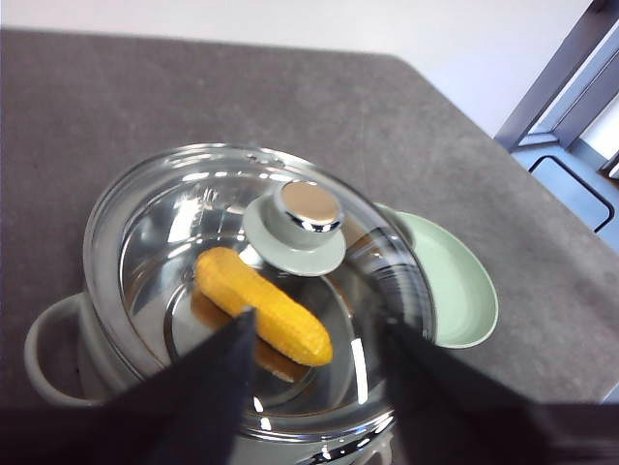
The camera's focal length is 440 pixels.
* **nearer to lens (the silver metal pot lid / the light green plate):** silver metal pot lid
